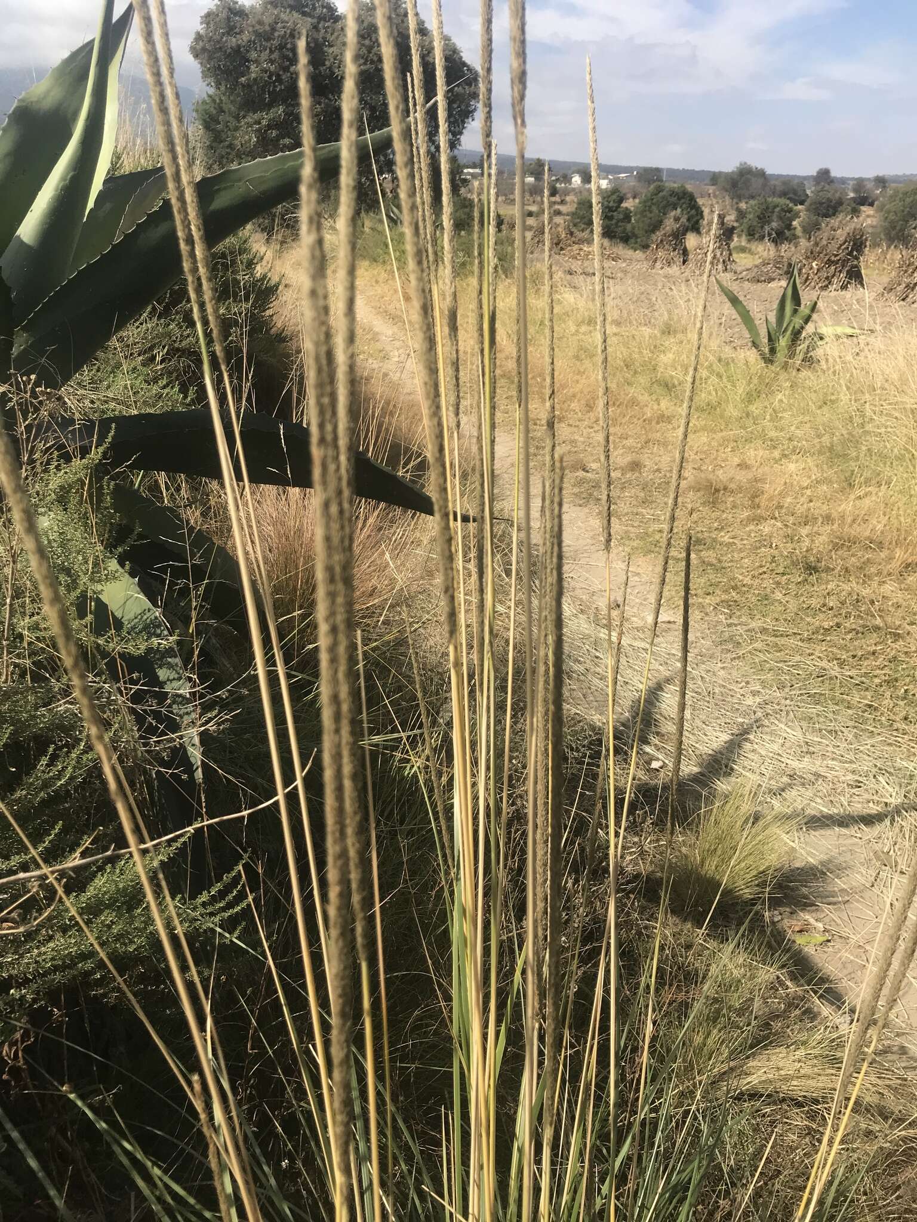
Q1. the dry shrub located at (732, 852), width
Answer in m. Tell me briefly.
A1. Maybe 0.40 m.

